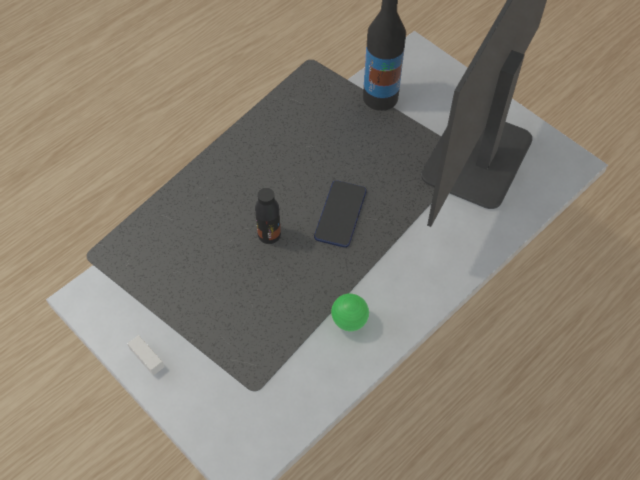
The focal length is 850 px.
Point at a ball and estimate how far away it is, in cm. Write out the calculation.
Location: (350, 312)
Opposite edges: (331, 312), (368, 312)
Span in pixels = 368 - 331 = 37 px
Real span ≈ 6.4 cm
Depth = focal length · real span / span in pixels = 850 · 6.4 / 37 = 147.0 cm
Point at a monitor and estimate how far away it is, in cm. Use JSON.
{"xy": [489, 109], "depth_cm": 155.6}
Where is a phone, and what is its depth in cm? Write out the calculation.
Location: (340, 214)
Opposite edges: (323, 208), (357, 219)
Span in pixels = √((357 - 323)² + (219 - 208)²) = 36 px
Real span ≈ 7.0 cm
Depth = focal length · real span / span in pixels = 850 · 7.0 / 36 = 165.3 cm
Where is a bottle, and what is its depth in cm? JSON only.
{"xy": [267, 217], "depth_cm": 152.7}
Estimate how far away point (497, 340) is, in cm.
225.7
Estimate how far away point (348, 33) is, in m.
2.871
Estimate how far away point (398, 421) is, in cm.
213.4
